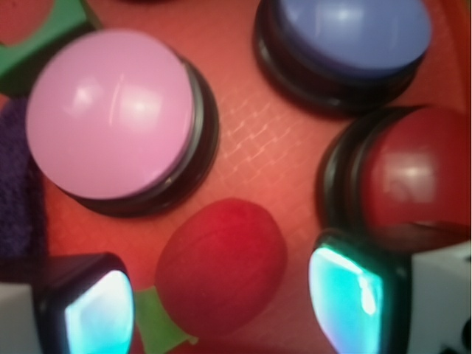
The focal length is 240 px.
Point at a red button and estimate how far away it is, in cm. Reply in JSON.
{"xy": [417, 174], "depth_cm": 8.7}
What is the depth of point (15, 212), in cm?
11.1
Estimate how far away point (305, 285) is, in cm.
11.2
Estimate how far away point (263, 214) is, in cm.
8.8
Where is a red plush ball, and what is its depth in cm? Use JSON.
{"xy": [220, 267], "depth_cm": 7.8}
